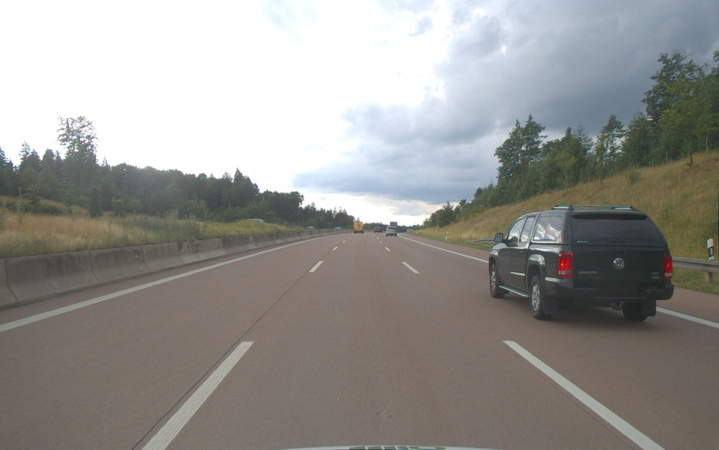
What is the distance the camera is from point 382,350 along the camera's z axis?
24.2ft

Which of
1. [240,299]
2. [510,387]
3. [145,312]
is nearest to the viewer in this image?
[510,387]

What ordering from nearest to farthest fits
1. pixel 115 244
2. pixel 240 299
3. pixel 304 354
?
1. pixel 304 354
2. pixel 240 299
3. pixel 115 244

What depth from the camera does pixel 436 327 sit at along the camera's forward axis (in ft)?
30.4

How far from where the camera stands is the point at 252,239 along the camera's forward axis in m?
36.1

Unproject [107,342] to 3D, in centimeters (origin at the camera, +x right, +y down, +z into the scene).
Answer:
(-329, 148, 770)

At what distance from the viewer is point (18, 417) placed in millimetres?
4771

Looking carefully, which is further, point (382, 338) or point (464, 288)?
point (464, 288)

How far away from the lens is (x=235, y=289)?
555 inches

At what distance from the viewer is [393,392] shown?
5.55 metres

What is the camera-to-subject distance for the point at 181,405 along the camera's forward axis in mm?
5122

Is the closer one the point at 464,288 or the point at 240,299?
the point at 240,299

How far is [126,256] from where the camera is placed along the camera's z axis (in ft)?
53.6

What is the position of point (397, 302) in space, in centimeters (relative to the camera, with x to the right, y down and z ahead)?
(64, 155, 1218)

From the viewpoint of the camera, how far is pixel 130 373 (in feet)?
20.3

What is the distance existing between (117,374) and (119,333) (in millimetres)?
2380

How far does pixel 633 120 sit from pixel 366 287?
63.6m

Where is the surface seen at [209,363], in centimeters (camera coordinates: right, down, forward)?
(-171, 149, 663)

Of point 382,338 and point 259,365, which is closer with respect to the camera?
point 259,365

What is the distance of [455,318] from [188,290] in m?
6.81

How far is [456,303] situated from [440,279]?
18.2 ft

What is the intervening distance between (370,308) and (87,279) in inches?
274

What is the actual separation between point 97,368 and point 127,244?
37.0ft
